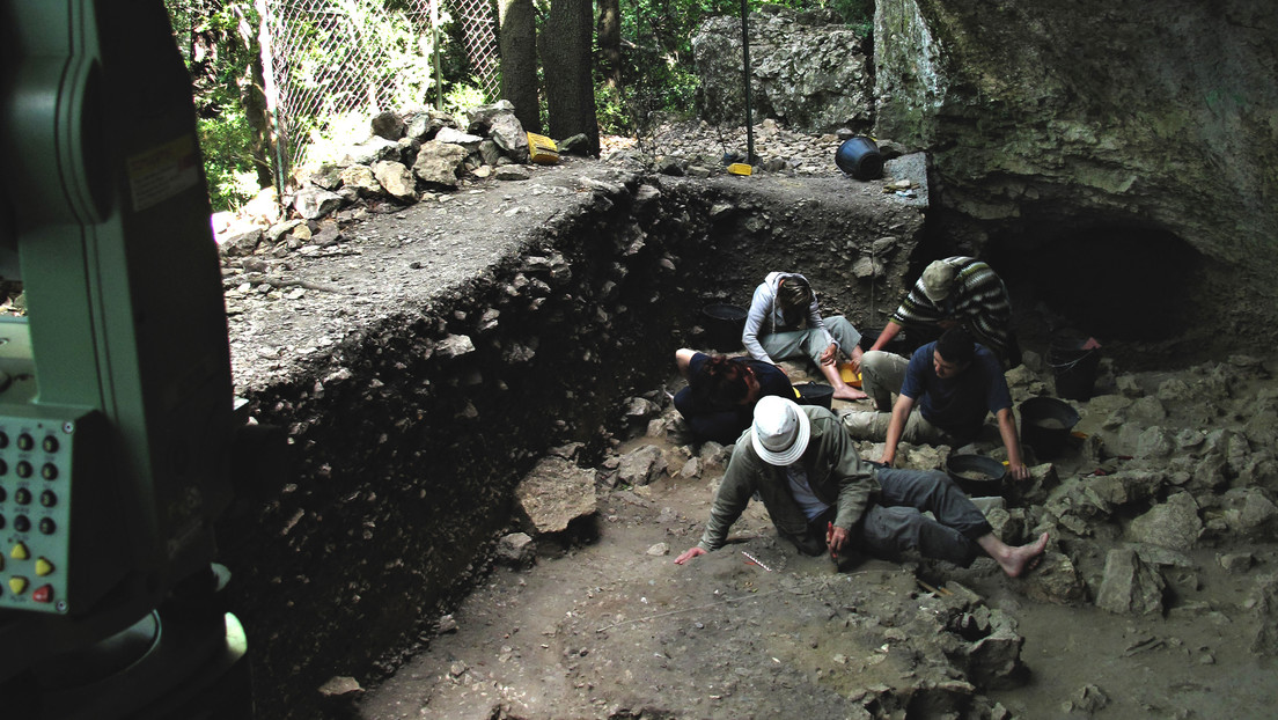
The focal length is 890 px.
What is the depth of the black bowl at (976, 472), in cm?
555.1
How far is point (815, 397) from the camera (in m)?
6.750
